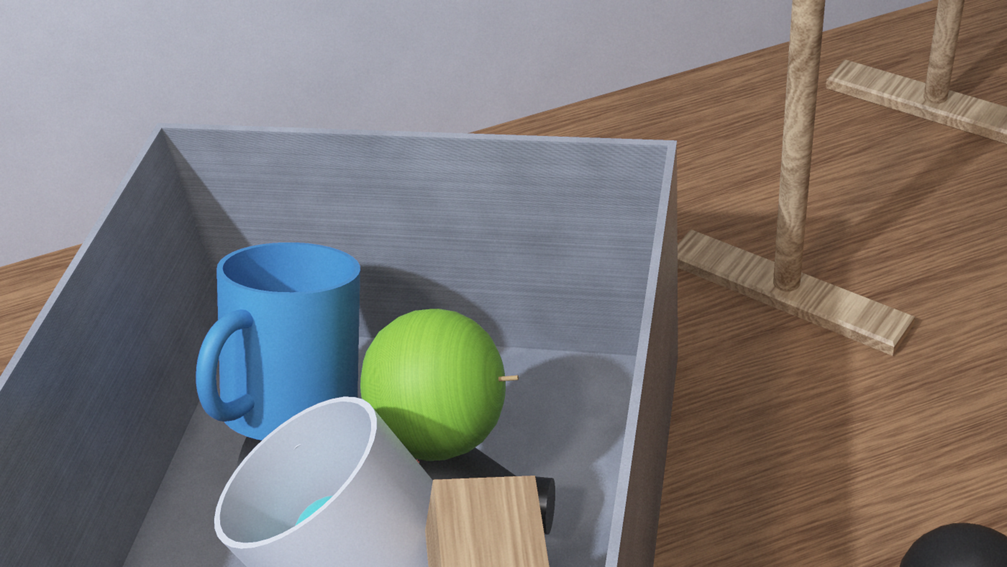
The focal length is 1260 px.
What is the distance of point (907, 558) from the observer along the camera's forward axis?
61.4cm

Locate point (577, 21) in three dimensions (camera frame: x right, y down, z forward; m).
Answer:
(0.055, -0.197, 0.943)

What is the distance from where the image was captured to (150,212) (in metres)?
0.720

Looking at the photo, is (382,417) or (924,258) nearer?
(382,417)

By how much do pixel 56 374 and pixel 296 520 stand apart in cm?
14.2

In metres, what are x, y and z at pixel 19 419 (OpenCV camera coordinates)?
(-0.232, 0.065, 0.602)

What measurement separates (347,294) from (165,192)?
5.81 inches

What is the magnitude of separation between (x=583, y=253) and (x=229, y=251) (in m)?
0.226

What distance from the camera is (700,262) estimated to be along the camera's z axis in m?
0.829

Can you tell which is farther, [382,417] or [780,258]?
[780,258]

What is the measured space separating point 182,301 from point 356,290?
0.147m

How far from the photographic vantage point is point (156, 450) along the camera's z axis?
2.439 feet

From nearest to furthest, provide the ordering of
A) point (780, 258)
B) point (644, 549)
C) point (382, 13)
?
point (644, 549)
point (780, 258)
point (382, 13)

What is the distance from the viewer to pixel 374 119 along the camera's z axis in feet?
3.087

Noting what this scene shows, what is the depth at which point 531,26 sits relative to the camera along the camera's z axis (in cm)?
93.3

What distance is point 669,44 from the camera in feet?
3.234

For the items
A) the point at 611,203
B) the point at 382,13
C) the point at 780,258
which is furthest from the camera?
the point at 382,13

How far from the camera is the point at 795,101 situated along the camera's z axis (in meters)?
0.702

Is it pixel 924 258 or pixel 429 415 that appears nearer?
pixel 429 415

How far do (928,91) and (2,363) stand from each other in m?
0.681

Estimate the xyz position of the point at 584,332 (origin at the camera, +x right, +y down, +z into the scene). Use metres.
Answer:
(0.050, 0.030, 0.781)

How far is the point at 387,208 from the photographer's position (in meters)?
0.738

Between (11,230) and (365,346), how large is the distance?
0.940 feet
